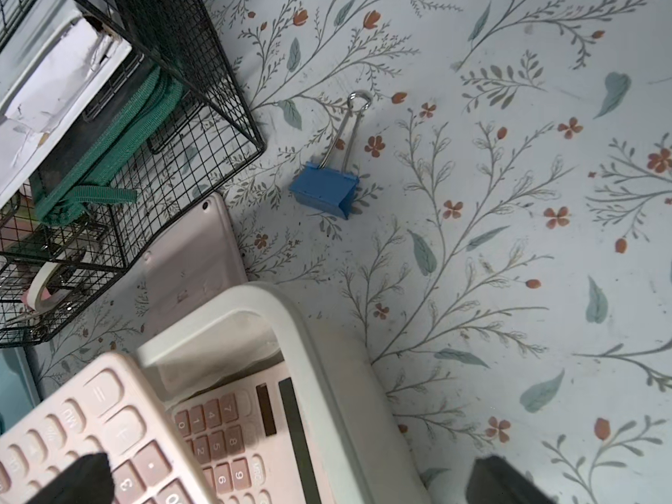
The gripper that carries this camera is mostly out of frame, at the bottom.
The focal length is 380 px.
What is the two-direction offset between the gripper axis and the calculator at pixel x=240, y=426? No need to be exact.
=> To center the calculator at pixel x=240, y=426 on the tool axis, the gripper moves 4 centimetres to the left and 14 centimetres down.
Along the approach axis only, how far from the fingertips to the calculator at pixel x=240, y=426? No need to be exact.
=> Roughly 13 centimetres ahead of the tips.
